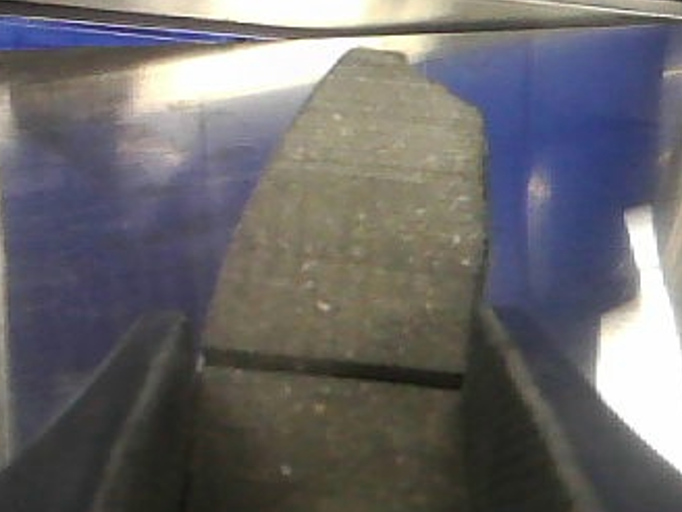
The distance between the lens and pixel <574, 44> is 707 mm.
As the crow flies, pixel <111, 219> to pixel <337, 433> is 395 mm.
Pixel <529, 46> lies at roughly 696 mm from the camera.
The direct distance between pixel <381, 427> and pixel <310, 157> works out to 36 mm.
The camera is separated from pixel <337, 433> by 126 mm.
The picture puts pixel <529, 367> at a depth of 102 mm.
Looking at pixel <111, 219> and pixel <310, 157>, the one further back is pixel <111, 219>.
